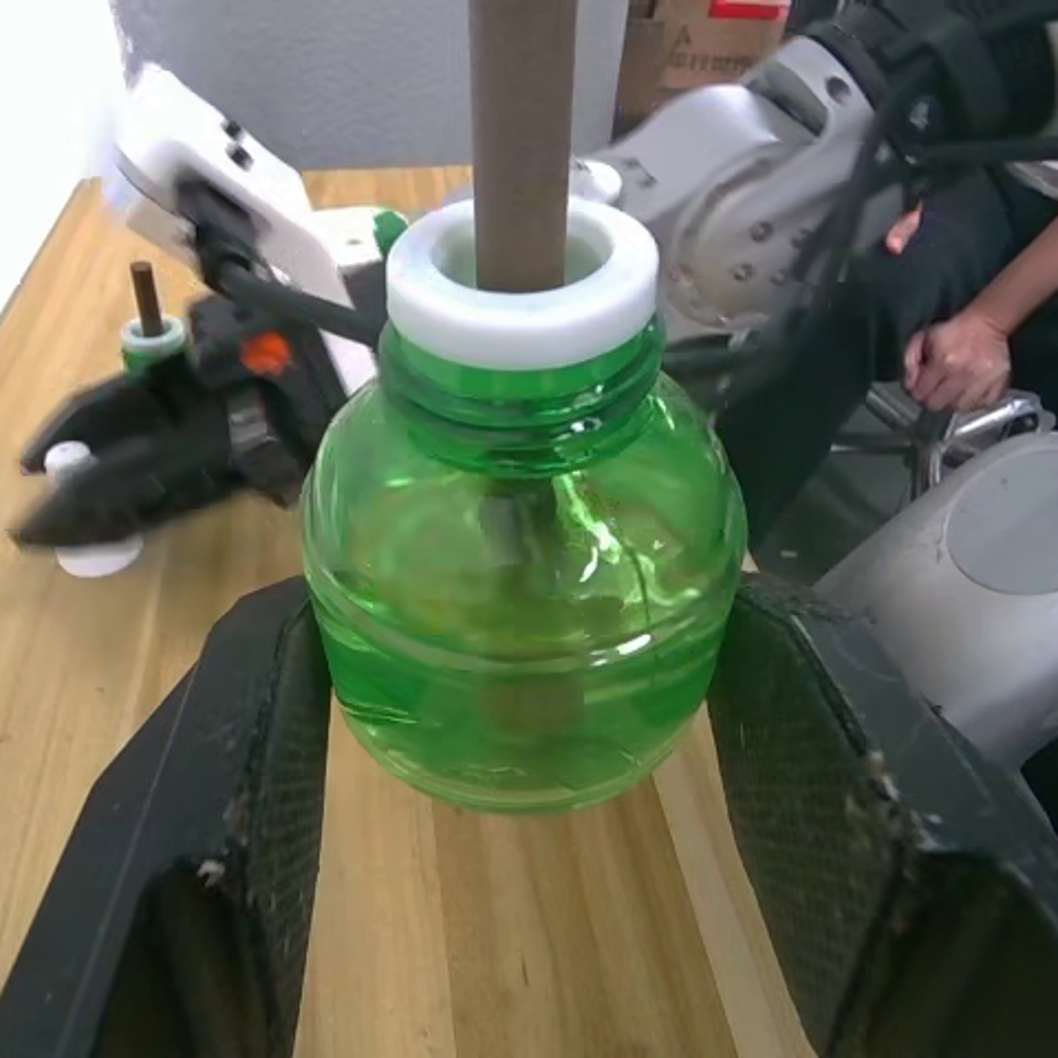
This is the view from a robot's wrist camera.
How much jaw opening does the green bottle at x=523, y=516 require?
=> The estimated width of the green bottle at x=523, y=516 is 4.1 cm.
